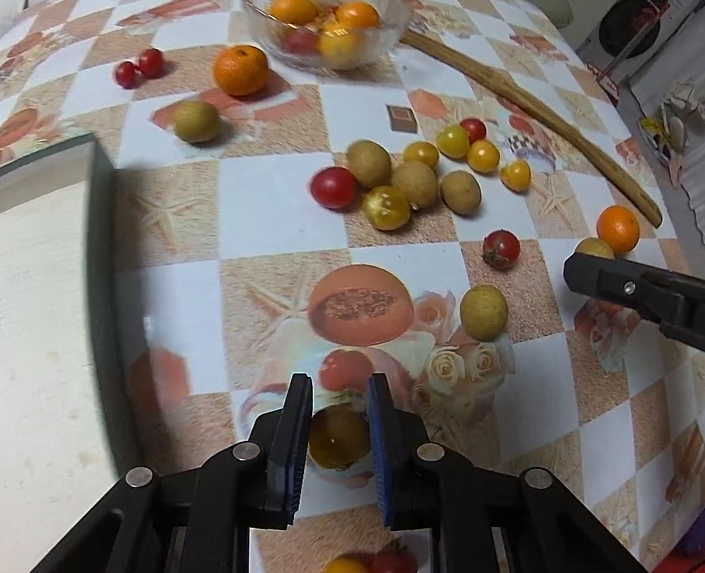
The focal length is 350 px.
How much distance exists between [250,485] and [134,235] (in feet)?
0.475

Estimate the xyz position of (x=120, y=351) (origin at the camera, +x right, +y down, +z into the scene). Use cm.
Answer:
(-10.8, 3.0, 13.6)

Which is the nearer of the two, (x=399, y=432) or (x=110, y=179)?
(x=399, y=432)

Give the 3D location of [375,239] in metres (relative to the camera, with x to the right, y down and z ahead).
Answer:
(0.012, -0.025, 0.185)

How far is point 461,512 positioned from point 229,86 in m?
0.231

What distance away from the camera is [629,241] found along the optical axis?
20.7cm

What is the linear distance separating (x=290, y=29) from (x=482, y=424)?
25.3cm

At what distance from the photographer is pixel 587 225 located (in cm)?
23.2

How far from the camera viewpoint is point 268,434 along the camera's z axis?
89 millimetres

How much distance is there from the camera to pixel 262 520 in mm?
65

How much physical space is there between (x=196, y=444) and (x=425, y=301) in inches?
5.18

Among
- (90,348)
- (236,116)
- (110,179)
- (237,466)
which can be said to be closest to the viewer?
(237,466)

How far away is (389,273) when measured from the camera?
180 millimetres

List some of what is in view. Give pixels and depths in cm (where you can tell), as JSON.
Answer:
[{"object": "glass bowl", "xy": [382, 26]}, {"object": "empty white tray", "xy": [11, 361]}, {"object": "yellow cherry tomato", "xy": [338, 436], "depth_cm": 11.2}]

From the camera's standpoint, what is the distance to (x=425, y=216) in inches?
7.74

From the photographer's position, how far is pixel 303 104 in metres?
0.206

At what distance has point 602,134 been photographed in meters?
0.291

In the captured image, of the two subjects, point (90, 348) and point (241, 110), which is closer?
point (90, 348)
